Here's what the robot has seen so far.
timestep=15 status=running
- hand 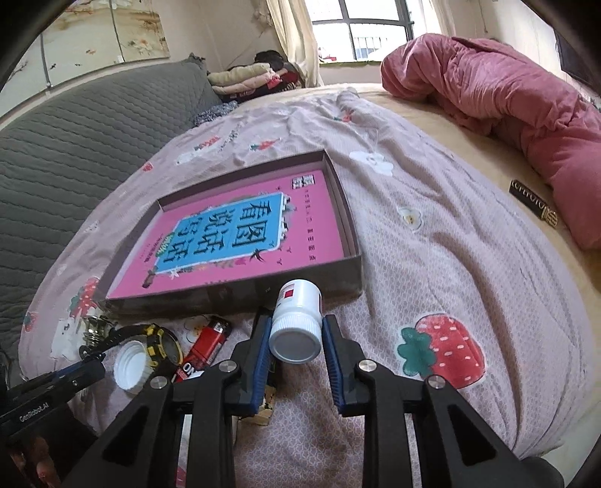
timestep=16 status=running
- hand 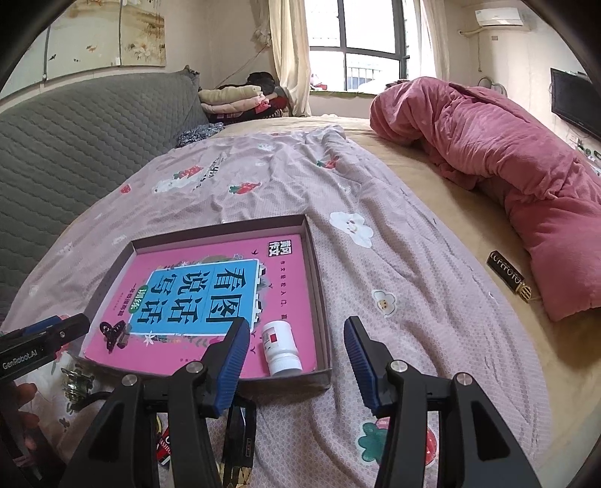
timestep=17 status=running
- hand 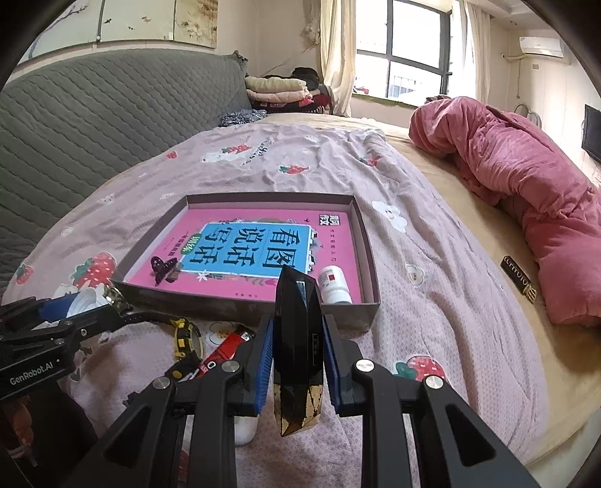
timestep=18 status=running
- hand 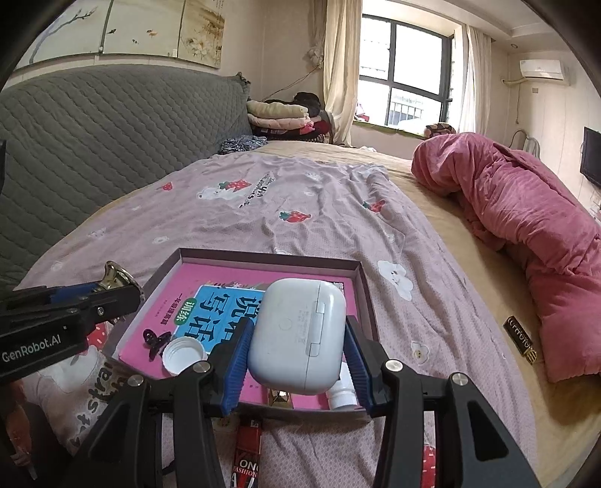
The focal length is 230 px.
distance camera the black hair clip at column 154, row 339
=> 8.6 inches
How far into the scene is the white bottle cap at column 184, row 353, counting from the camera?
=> 8.5 inches
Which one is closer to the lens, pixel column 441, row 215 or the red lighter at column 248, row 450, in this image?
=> the red lighter at column 248, row 450
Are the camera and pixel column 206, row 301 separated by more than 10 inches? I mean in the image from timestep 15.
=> no
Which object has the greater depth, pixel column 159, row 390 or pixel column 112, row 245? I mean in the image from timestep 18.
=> pixel column 112, row 245
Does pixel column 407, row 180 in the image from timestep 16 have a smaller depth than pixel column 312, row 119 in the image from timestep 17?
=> yes
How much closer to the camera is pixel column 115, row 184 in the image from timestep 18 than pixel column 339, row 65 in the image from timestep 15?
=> 53.3 inches
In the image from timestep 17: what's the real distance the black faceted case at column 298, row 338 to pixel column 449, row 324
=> 8.0 inches
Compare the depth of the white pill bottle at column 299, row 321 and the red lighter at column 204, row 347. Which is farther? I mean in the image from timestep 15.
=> the red lighter
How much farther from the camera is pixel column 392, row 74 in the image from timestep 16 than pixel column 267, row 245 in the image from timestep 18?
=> 76.3 inches
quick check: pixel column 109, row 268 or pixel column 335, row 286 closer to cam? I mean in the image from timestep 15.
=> pixel column 335, row 286
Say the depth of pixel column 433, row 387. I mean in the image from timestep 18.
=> 2.6 inches
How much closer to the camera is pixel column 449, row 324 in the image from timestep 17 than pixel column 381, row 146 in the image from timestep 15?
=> 6.1 inches
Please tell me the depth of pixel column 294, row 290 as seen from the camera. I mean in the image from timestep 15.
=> 5.0 inches
